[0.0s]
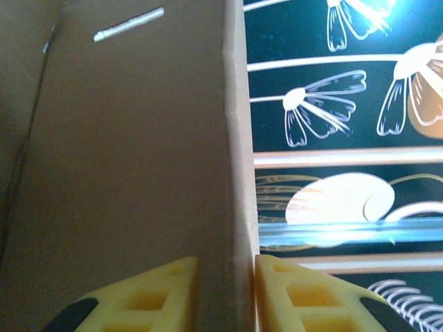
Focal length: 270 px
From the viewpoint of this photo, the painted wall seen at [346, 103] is 17 inches away.
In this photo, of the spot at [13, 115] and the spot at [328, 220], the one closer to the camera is the spot at [13, 115].
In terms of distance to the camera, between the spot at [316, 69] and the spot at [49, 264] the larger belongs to the spot at [316, 69].
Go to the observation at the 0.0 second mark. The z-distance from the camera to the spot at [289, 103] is 17 inches.
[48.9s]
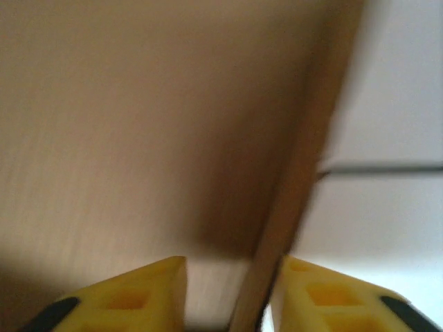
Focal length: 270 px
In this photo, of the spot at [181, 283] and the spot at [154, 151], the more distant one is the spot at [154, 151].
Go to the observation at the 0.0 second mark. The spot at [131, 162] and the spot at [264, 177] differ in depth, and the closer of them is the spot at [131, 162].
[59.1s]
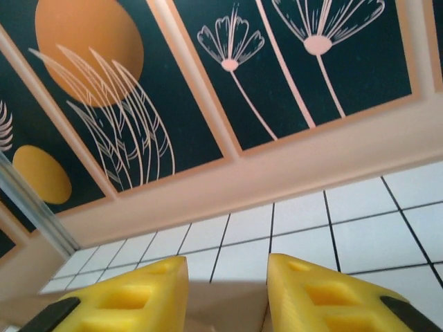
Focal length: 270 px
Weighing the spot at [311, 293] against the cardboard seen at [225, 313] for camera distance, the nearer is the spot at [311, 293].
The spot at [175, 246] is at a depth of 23 inches.
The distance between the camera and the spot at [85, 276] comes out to 25 inches.
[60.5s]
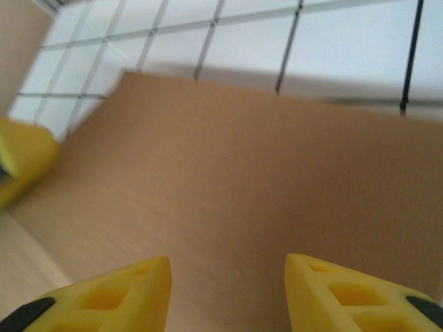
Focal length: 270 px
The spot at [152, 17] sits 15 inches from the camera.
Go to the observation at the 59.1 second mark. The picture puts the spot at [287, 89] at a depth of 19 inches.
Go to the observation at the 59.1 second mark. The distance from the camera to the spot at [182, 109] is 21 inches.
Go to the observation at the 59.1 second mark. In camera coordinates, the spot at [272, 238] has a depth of 18 inches.
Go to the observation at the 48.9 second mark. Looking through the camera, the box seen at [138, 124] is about 5 inches away.
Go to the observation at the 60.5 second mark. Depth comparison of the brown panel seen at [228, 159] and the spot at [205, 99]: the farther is the spot at [205, 99].
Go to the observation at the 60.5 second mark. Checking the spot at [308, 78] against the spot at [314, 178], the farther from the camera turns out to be the spot at [308, 78].
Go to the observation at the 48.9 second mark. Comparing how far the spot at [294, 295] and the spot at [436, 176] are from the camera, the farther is the spot at [436, 176].
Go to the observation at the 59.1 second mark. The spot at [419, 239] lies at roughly 14 inches from the camera.
